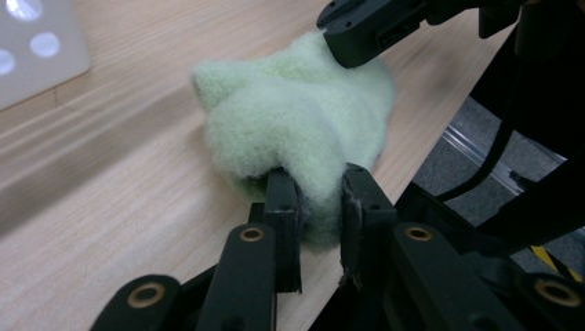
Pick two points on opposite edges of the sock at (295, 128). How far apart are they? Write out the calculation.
Actual size ≈ 7.4 cm
Endpoints: (192, 74), (372, 168)
Apparent size = √((372 − 192)² + (168 − 74)²) = 203 px
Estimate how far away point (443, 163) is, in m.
0.868
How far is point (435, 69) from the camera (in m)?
0.199
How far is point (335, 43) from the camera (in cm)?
13.6
